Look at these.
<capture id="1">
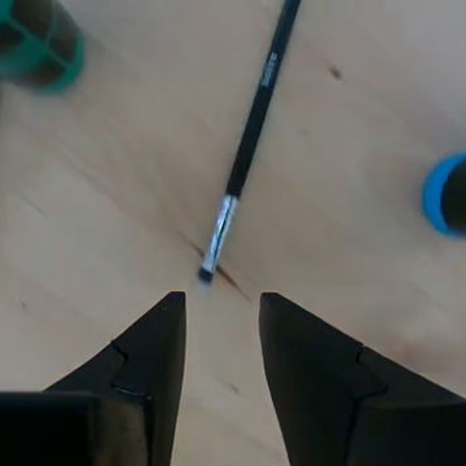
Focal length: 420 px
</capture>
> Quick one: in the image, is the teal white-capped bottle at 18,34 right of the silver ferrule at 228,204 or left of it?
left
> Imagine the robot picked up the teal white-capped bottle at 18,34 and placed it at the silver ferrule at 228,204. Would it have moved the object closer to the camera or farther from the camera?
farther
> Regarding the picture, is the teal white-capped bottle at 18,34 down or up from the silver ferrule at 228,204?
up
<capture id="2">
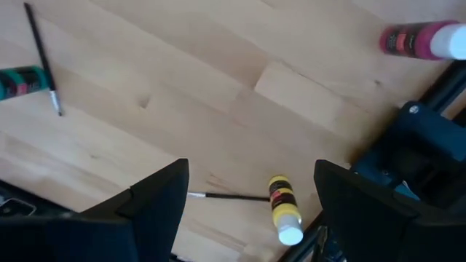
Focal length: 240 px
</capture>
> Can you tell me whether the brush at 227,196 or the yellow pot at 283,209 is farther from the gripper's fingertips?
brush
